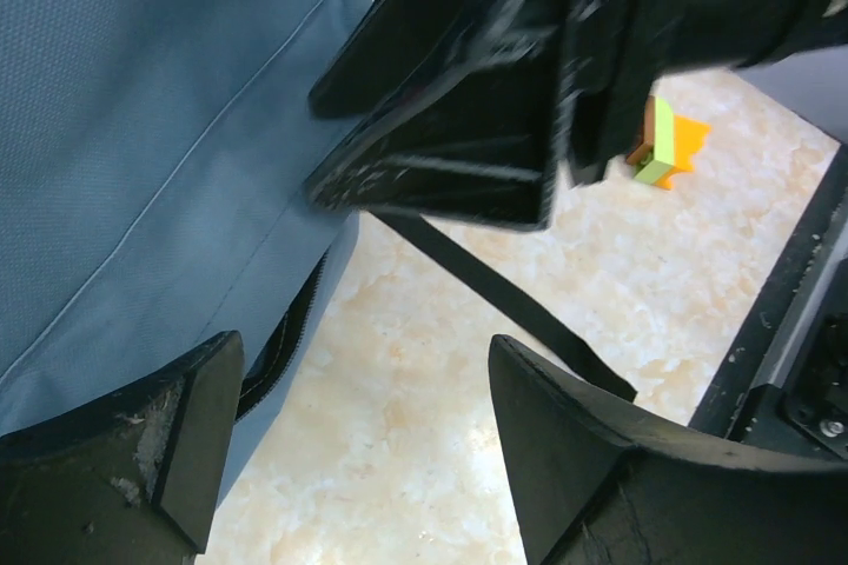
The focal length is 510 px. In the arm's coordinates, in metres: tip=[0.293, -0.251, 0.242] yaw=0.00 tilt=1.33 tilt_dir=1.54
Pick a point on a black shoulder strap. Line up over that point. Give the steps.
Black shoulder strap: pixel (510, 300)
Where the gripper would land: (324, 453)
Error right in the image: about 0.149 m
Error up in the image: about 0.122 m
Image right, in the arm's axes = (cos(yaw), sin(yaw)) = (cos(0.00), sin(0.00)) = (1.000, 0.000)
Image up, in the arm's axes = (-sin(yaw), cos(yaw)) = (0.000, 1.000)
Move = error right * image right + error up * image up = 0.149 * (1.000, 0.000) + 0.122 * (0.000, 1.000) = (0.149, 0.122) m
Target = tip + move = (0.293, -0.251) + (0.149, 0.122) = (0.442, -0.129) m
Distance to move = sqrt(0.149^2 + 0.122^2) = 0.193 m
Lined up to begin with (within 0.02 m)? 0.193 >= 0.02, so no
